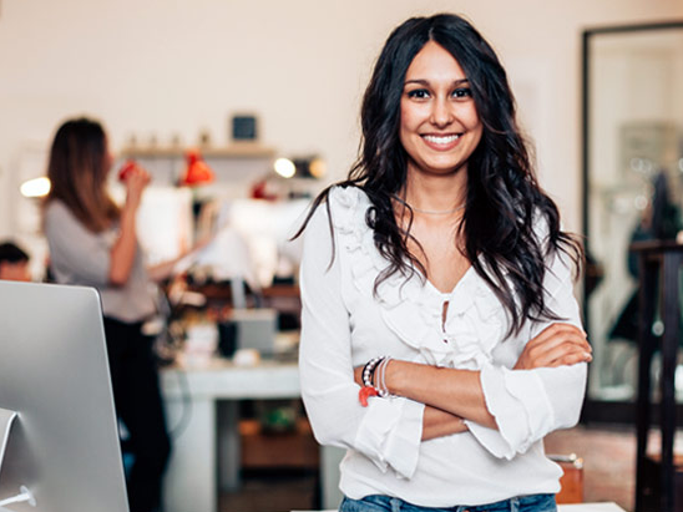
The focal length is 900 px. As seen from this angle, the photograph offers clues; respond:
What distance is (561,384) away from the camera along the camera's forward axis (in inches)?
55.0

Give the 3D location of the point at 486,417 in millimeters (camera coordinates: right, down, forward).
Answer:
(218, 243, 1356)

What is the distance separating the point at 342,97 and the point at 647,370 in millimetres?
4442

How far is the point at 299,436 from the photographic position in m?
4.73

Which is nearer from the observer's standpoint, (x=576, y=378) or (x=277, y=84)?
(x=576, y=378)

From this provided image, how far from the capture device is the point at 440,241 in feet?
5.15

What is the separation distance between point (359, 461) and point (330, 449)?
190 cm

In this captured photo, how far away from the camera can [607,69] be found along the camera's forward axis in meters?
6.16

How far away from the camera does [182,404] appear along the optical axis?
3.36m

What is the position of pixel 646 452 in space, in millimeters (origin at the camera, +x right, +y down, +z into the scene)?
(999, 646, 2970)

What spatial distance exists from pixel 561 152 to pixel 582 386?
5491 millimetres

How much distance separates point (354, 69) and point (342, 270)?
18.5 ft

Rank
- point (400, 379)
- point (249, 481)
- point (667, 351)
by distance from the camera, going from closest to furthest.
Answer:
point (400, 379)
point (667, 351)
point (249, 481)

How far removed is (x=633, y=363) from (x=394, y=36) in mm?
4950

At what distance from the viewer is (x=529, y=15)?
6788mm

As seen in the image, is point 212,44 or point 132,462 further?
point 212,44

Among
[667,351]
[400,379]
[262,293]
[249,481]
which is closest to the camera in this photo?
[400,379]

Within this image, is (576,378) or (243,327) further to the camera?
(243,327)

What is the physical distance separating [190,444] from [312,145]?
400cm

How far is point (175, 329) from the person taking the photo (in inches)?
174

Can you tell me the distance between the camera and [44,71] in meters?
7.04

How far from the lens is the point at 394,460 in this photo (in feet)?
4.38

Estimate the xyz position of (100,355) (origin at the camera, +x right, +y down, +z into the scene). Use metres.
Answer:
(-0.34, 0.14, 1.26)
